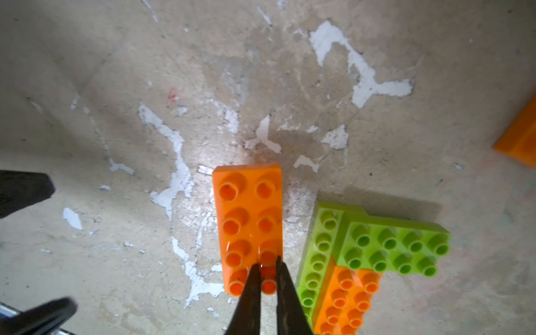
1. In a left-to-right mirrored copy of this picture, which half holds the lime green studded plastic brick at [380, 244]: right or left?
Left.
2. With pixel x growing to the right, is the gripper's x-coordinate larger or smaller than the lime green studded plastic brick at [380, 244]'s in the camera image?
Smaller.
